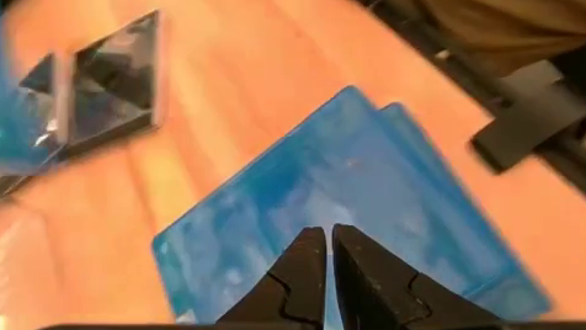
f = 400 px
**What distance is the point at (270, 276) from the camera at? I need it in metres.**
Somewhere near 0.075 metres.

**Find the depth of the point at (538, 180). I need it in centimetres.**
Estimated at 21.6 centimetres.

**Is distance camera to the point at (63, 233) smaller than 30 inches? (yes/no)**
Yes

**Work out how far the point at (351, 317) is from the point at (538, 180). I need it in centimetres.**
The distance is about 17.7 centimetres.

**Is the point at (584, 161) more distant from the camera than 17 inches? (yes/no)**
No

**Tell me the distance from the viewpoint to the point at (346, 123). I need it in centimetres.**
24.6 centimetres from the camera.

